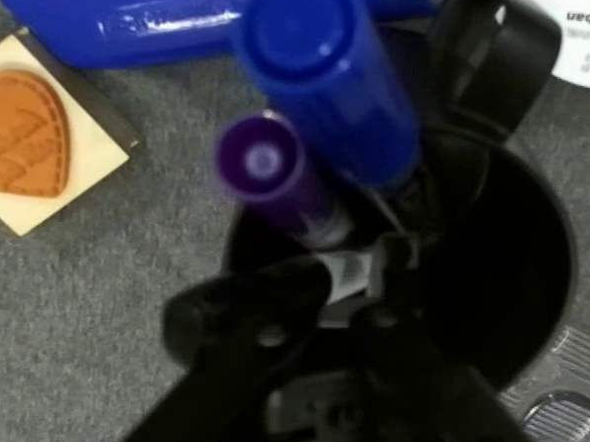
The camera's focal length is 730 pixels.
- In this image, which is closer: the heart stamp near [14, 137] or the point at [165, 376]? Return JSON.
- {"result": "heart stamp near [14, 137]"}
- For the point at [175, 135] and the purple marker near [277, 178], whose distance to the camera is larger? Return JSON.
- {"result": "point at [175, 135]"}
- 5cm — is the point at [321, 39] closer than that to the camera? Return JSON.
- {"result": false}
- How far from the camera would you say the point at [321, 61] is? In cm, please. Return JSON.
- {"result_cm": 12.4}
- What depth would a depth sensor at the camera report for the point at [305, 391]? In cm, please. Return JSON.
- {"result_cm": 11.5}
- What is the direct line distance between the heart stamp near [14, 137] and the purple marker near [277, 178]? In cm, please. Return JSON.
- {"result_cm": 14.6}
